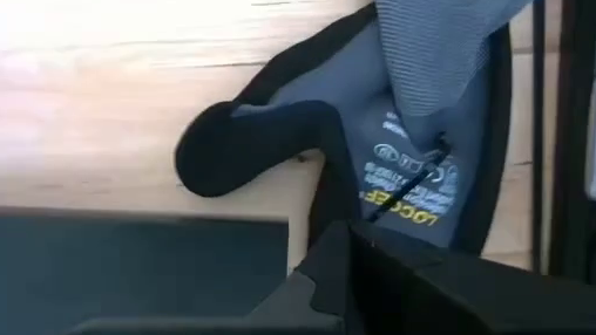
Is the spot at pixel (x=381, y=73) farther from the camera than the spot at pixel (x=516, y=203), or is it the other way around?
Answer:
The spot at pixel (x=516, y=203)
Check if the spot at pixel (x=377, y=246) is closer to camera than the spot at pixel (x=184, y=88). (yes/no)
Answer:
Yes
dist the spot at pixel (x=377, y=246) to the spot at pixel (x=513, y=151)?
Answer:
Approx. 12.4 cm
Please report the distance between the lens and the spot at pixel (x=562, y=42).
Answer:
Approx. 16.0 cm
Checking: how far is the spot at pixel (x=434, y=132) from my camera right now?
Answer:
Approx. 15.4 cm
camera to the spot at pixel (x=513, y=151) distance pls
Answer:
Approx. 16.8 cm
